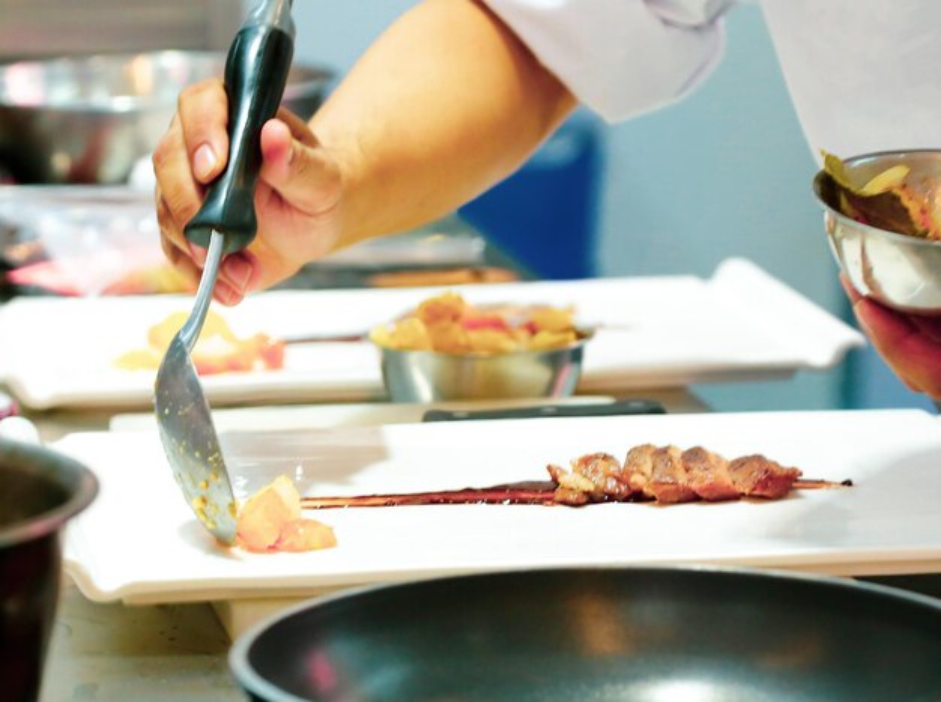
Query: How long does the metal bowl with food near (x=480, y=352) measure from end to end, in m?
Result: 0.13
Query: How much distance separates the camera from the stainless steel spoon near (x=196, y=418), in m?
Result: 1.28
